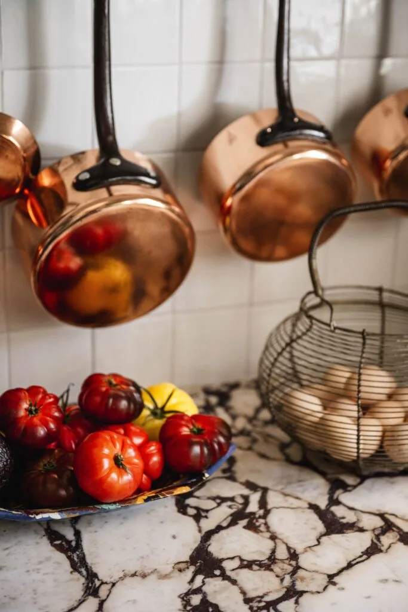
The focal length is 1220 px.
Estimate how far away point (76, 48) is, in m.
1.257
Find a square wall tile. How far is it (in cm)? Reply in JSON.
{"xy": [215, 100], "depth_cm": 134.0}
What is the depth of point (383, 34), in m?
1.392
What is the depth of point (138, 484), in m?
1.196
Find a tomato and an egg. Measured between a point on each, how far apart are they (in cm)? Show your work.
Tomato: at (195, 441), depth ~ 122.1 cm
Egg: at (349, 436), depth ~ 125.1 cm
Offset across the image ~ 15.8 cm
Depth offset = 125.1 - 122.1 = 3.0 cm
Total distance = sqrt(offset across the image**2 + depth offset**2) = sqrt(15.8**2 + 3.0**2) = 16.1 cm
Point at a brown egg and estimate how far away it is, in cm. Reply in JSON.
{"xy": [371, 385], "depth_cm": 127.0}
